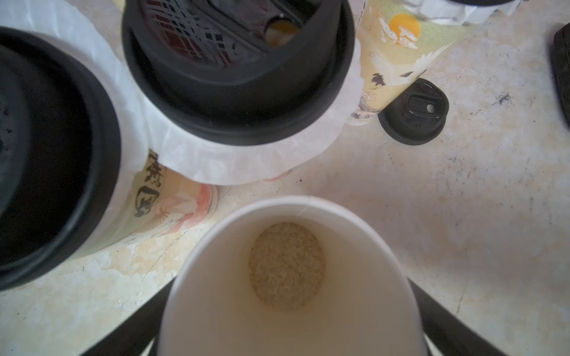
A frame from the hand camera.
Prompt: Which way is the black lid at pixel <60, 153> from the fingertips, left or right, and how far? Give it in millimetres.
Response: Left by 74 millimetres

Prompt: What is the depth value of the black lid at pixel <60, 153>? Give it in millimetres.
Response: 64 millimetres

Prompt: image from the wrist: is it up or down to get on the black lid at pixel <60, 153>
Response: Up

